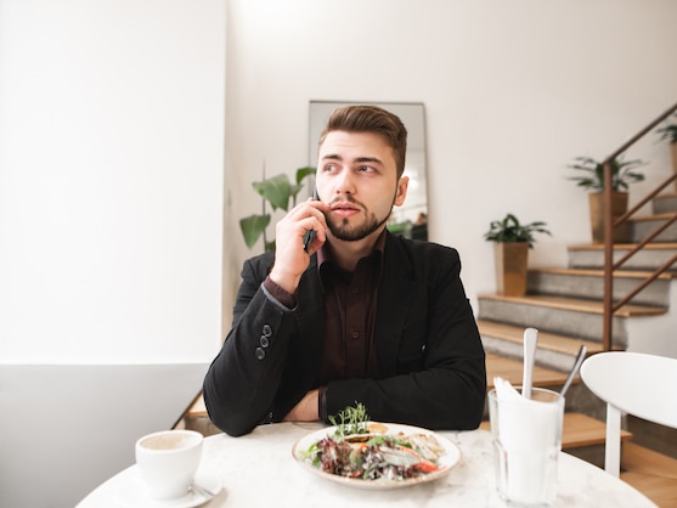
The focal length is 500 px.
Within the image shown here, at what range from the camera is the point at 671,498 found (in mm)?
1998

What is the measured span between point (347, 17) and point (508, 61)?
137 centimetres

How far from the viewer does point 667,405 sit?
1218mm

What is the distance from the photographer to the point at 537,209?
13.6 ft

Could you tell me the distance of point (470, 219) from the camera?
13.2 ft

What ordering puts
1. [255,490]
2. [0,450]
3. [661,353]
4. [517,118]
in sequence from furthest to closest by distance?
[517,118] > [661,353] > [0,450] > [255,490]

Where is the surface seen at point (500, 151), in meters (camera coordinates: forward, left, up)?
(4.09, -1.32, 0.84)

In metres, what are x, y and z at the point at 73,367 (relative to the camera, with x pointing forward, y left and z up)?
(2.46, 1.30, -0.56)

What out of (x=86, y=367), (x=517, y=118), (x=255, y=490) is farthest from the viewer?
(x=517, y=118)

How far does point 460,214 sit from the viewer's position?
4003 mm

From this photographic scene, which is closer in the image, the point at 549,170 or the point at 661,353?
the point at 661,353

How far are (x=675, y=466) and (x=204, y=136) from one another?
2757mm

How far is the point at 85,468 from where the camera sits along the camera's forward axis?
132 centimetres

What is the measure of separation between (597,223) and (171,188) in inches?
132

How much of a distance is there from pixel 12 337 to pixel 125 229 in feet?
2.56

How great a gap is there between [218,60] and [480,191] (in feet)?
7.76

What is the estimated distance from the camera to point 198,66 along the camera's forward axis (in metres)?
2.52

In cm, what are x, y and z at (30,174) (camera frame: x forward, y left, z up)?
(247, 151, 39)

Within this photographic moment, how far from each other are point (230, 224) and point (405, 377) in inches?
76.1

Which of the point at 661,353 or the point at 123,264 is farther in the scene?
the point at 661,353

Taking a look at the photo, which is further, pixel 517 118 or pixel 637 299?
pixel 517 118

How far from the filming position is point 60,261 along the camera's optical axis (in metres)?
2.49

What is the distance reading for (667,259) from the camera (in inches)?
135
